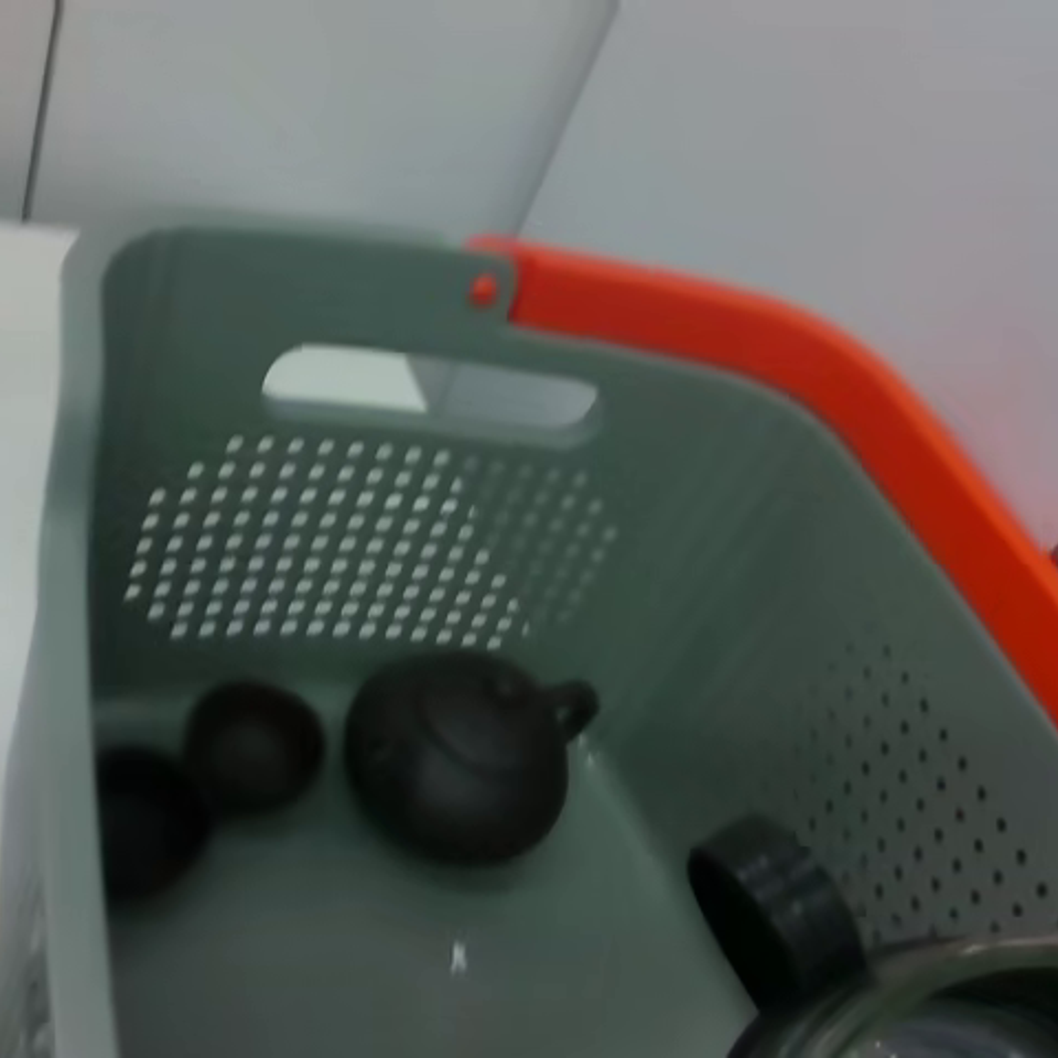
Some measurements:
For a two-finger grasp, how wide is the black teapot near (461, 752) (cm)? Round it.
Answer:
8 centimeters
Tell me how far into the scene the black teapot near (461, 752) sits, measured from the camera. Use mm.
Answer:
444 millimeters
